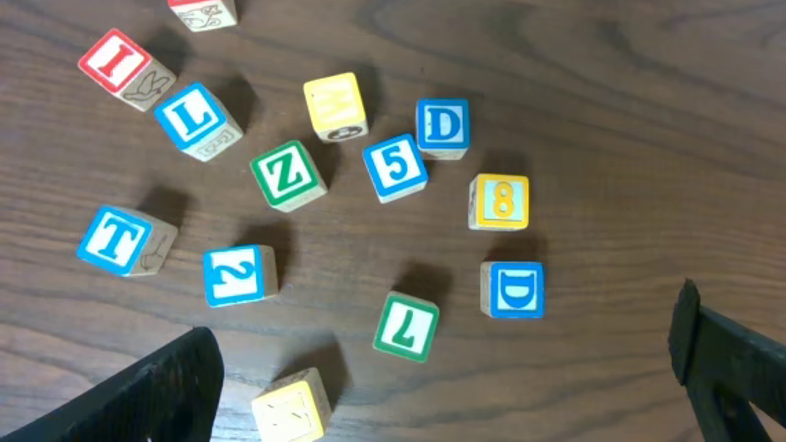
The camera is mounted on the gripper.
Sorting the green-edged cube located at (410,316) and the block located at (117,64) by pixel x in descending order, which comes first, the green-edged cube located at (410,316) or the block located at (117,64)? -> The green-edged cube
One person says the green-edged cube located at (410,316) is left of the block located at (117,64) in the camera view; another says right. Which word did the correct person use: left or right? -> Right
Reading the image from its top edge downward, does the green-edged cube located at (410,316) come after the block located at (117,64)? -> Yes
